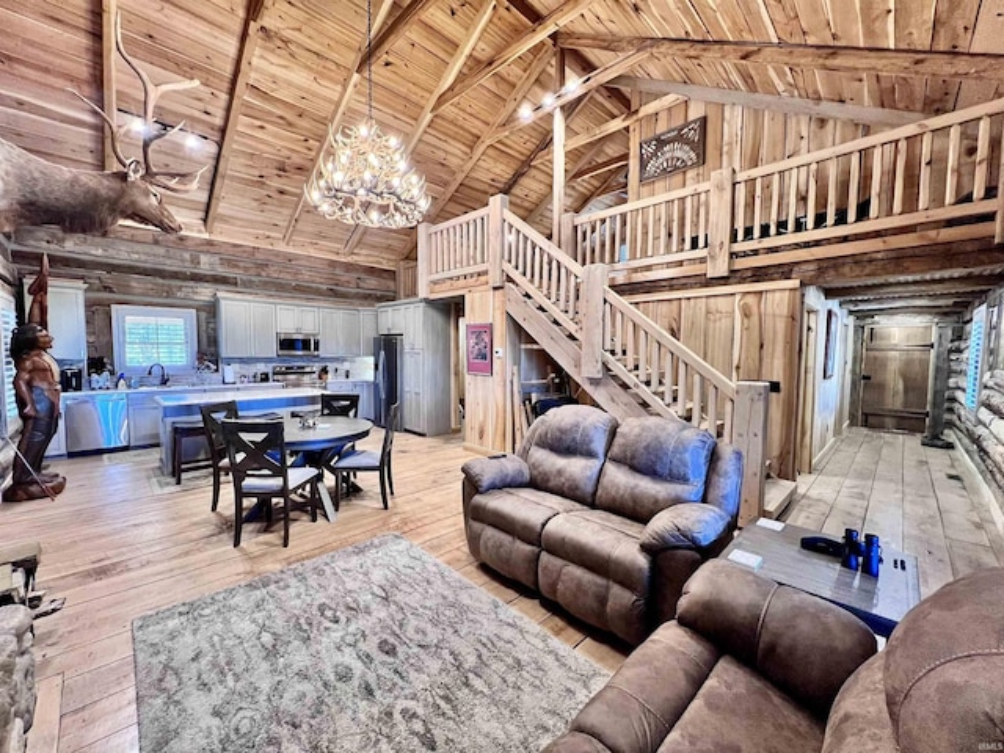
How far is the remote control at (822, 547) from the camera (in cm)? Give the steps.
Edges: (800, 539), (844, 550)
Physical span across the line of sight ~ 20.7 cm
Span in pixels = sqrt((844 - 800)**2 + (550 - 539)**2) = 45 px
Focal length ~ 420 px
Depth = focal length * physical span / span in pixels = 420 * 20.7 / 45 = 193.2 cm
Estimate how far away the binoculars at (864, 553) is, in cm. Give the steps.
Edges: (871, 533), (871, 577)
Physical span across the line of sight ~ 18.6 cm
Span in pixels = 577 - 533 = 44 px
Depth = focal length * physical span / span in pixels = 420 * 18.6 / 44 = 177.5 cm
